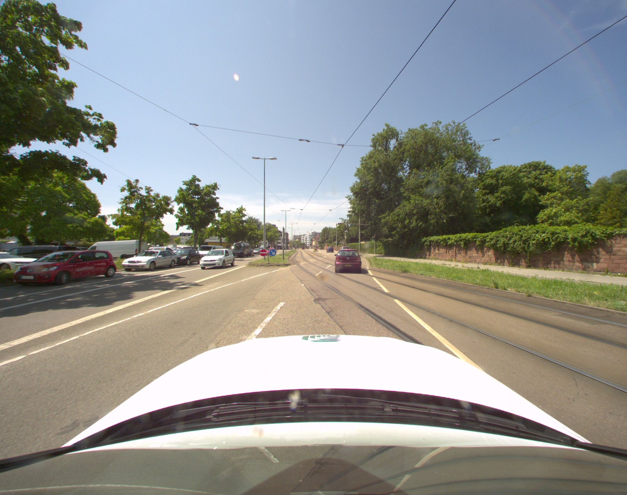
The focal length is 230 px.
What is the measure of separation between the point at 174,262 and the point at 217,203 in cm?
1299

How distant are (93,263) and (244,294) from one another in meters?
9.72

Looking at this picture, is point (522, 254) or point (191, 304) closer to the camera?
point (191, 304)

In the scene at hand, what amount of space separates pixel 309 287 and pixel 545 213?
61.7 meters

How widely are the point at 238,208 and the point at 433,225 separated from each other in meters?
34.7

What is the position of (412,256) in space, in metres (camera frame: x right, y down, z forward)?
(12.03, 1.27, 29.93)

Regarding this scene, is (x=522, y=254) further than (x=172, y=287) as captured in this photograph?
Yes

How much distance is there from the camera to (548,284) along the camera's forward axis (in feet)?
25.6

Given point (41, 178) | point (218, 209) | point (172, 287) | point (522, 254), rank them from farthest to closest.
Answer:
point (218, 209) > point (522, 254) > point (41, 178) > point (172, 287)

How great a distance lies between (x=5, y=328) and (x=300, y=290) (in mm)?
6559

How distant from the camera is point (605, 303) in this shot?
5.59 m

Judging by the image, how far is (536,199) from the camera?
175 feet

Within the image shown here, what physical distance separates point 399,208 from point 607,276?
20.0 m

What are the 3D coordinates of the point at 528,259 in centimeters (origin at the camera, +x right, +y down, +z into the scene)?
(1290, 79, 1433)

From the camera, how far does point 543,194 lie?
190 ft

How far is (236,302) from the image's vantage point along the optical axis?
6482mm

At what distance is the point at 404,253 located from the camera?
31888 millimetres

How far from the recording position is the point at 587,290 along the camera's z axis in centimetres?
665

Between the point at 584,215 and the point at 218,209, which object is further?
the point at 584,215

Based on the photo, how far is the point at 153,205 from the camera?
66.6 feet

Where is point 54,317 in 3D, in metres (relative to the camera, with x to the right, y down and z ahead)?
(-5.63, 1.52, 5.02)

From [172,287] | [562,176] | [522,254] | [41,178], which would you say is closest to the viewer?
[172,287]

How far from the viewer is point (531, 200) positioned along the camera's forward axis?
51.7 metres
